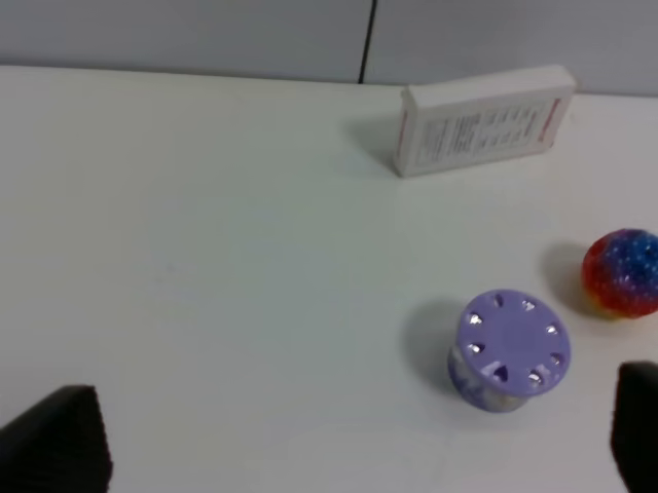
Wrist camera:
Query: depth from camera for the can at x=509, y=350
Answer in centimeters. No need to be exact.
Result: Measured from the camera, the can at x=509, y=350 is 39cm away.
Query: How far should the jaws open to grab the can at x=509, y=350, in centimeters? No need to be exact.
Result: The can at x=509, y=350 measures 8cm across.
